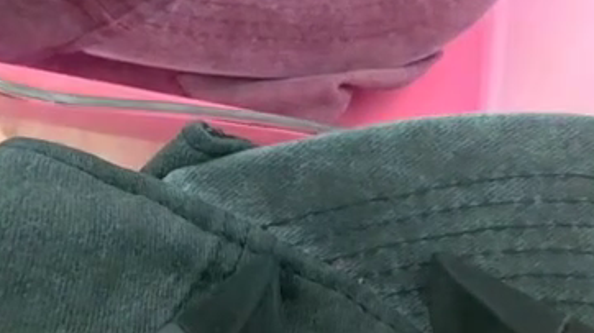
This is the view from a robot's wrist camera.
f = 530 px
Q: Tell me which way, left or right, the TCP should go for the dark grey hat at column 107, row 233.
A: Left!
